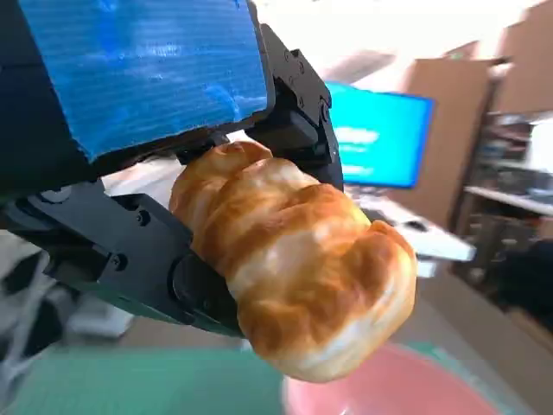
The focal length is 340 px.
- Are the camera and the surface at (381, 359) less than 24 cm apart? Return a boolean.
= False
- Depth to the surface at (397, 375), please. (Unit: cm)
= 35.4
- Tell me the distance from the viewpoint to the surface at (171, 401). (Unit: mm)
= 353
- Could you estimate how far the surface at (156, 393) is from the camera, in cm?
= 35.9
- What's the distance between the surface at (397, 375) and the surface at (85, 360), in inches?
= 13.7
